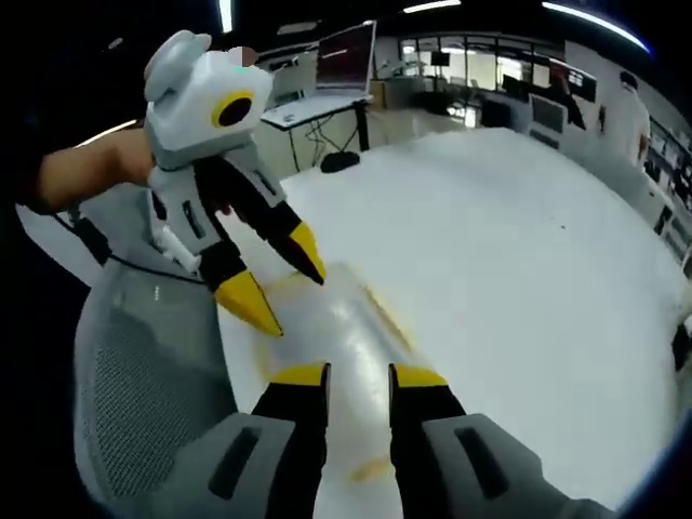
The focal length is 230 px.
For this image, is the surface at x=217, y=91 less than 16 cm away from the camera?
yes
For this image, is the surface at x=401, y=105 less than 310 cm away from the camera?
no
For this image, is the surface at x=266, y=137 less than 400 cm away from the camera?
yes
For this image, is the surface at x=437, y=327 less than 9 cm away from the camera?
no
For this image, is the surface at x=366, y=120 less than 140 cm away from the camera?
yes
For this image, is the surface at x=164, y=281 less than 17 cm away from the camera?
no
